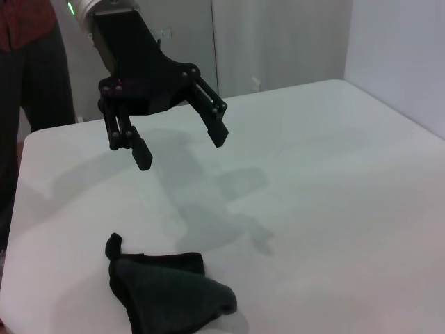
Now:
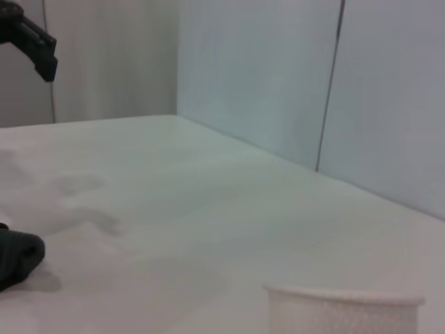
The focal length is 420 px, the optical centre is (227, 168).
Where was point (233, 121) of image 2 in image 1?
[412, 104]
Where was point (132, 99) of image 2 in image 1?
[293, 44]
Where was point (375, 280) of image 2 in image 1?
out of view
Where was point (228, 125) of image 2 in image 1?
[405, 107]
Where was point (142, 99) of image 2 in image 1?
[304, 46]
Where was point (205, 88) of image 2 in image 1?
[381, 60]
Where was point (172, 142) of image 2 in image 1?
[340, 128]
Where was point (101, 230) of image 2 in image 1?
[278, 257]
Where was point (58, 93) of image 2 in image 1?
[218, 26]
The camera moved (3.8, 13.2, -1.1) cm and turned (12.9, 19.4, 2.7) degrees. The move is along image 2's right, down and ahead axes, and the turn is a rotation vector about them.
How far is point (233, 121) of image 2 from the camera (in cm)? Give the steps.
In image 1: (412, 104)
Lens distortion: small
With the camera's turn undone = (412, 104) rotated by (-12.9, -19.4, -2.7) degrees = (257, 197)
Parallax in y = 197 - 121 = 76 px
Pixels from centre = 197 - 168 = 29 px
Depth = (focal length * move down - pixels from centre * move ahead) / parallax = (420 * 13.2 - 29 * (-1.1)) / 76 = (5544 - (-31.9)) / 76 = 5575.9 / 76 = 73.4 cm
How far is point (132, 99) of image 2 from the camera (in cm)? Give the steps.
In image 1: (293, 44)
Lens distortion: small
With the camera's turn undone = (293, 44) rotated by (-12.9, -19.4, -2.7) degrees = (145, 143)
Parallax in y = 143 - 99 = 44 px
Pixels from centre = 143 - 168 = -25 px
Depth = (focal length * move down - pixels from centre * move ahead) / parallax = (420 * 13.2 - (-25) * (-1.1)) / 44 = (5544 - 27.5) / 44 = 5516.5 / 44 = 125.4 cm
